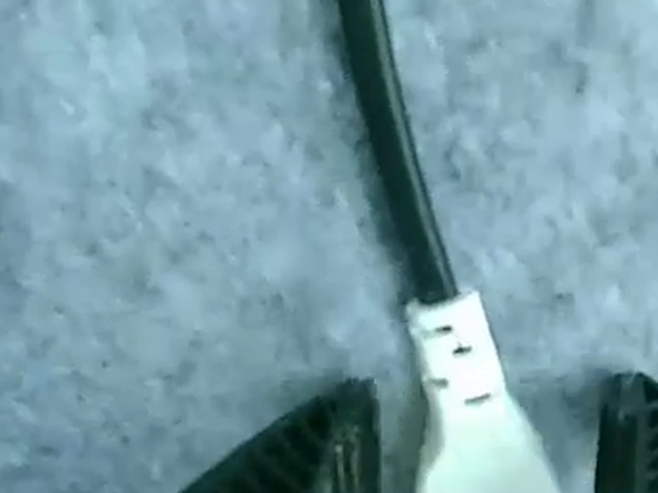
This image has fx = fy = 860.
Prompt: Please determine how far apart the carpet at pixel (45, 154) and the white two-prong plug at pixel (476, 470) are. (Unit: inches) Answer in JSON.
Response: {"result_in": 2.7}

Prompt: i need the depth for the white two-prong plug at pixel (476, 470)
(Unit: inches) Answer in JSON.
Response: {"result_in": 4.7}

Prompt: Depth estimate for the carpet at pixel (45, 154), please. (Unit: inches) Answer in JSON.
Response: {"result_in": 4.2}

